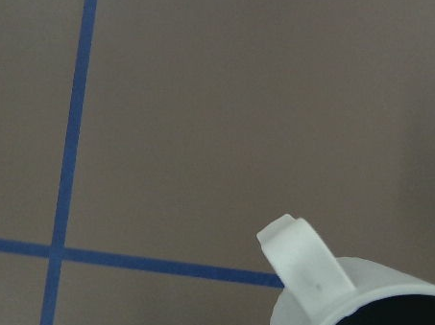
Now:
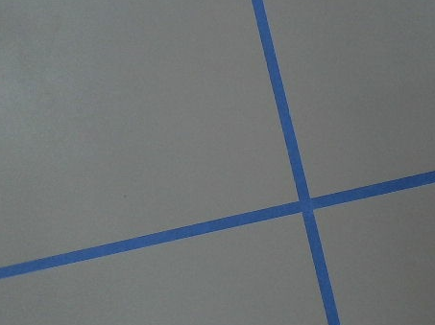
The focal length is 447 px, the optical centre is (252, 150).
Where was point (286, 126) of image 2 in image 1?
[69, 159]
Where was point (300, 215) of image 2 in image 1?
[46, 260]
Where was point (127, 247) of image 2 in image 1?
out of view
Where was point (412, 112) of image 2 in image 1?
[206, 195]
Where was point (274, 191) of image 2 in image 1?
[29, 225]
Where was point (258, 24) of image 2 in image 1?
[82, 35]
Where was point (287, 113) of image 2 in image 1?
[75, 146]
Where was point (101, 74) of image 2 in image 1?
out of view
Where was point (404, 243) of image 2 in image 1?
out of view
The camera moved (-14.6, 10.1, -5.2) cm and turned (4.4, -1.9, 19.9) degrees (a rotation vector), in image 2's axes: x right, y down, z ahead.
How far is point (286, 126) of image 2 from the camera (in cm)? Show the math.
Same point in image 1: (69, 159)
Lens distortion: small
With the camera's turn undone = (69, 159) rotated by (-4.4, 1.9, -19.9) degrees = (104, 252)
Disparity in x = 104 − 286 = -182 px
Pixels from centre = 104 − 252 = -148 px
Depth = (focal length × move right − pixels from centre × move ahead) ÷ disparity = (447 × (-14.6) − (-148) × (-5.2)) ÷ (-182) = (-6526.2 − 769.6) ÷ (-182) = -7295.8 ÷ (-182) = 40.1 cm
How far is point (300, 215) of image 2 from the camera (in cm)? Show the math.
Same point in image 1: (46, 260)
Lens distortion: small
With the camera's turn undone = (46, 260) rotated by (-4.4, 1.9, -19.9) degrees = (114, 357)
Disparity in x = 114 − 300 = -186 px
Pixels from centre = 114 − 252 = -138 px
Depth = (focal length × move right − pixels from centre × move ahead) ÷ disparity = (447 × (-14.6) − (-138) × (-5.2)) ÷ (-186) = (-6526.2 − 717.6) ÷ (-186) = -7243.8 ÷ (-186) = 38.9 cm
